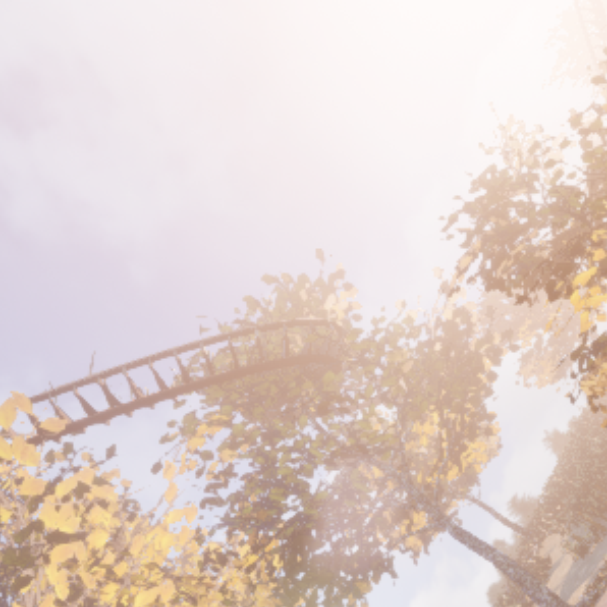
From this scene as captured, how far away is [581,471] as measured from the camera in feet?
120

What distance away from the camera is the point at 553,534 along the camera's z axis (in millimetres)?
35924

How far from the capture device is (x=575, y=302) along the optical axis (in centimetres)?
813

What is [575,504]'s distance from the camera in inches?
1300

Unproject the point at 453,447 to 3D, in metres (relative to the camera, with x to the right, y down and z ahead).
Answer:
(7.09, 6.85, 29.29)

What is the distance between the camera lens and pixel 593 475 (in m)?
33.0

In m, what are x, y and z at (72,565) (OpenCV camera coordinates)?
(-10.41, 12.14, 29.78)

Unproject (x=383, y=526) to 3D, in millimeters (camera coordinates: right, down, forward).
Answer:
(4052, 11175, 30846)

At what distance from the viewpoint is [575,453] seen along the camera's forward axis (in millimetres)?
41460

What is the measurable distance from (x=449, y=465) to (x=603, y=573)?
365 inches

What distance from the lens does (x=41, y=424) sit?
2221 cm

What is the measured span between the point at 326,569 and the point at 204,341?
31.4 ft

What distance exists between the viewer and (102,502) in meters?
26.9

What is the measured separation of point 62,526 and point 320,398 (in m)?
11.2

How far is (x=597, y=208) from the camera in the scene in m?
8.11
